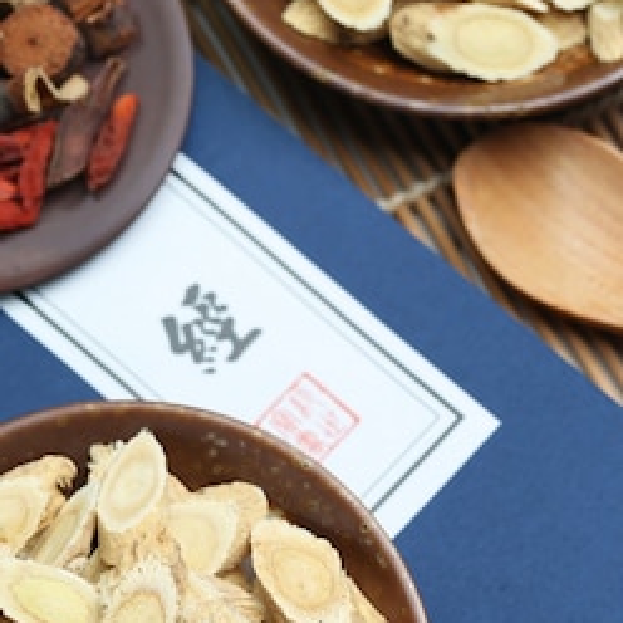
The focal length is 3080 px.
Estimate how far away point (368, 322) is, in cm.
72.0
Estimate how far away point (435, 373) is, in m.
0.719
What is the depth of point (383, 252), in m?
0.722
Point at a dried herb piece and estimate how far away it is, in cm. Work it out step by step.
Pixel: (111, 141)
Endpoints: (91, 192), (131, 91)
Apparent size = √((131 - 91)² + (192 - 91)²) = 109 px
Physical size ≈ 2.5 cm
Distance from the camera = focal length × physical size / apparent size = 3080 × 2.5 / 109 = 70.6 cm
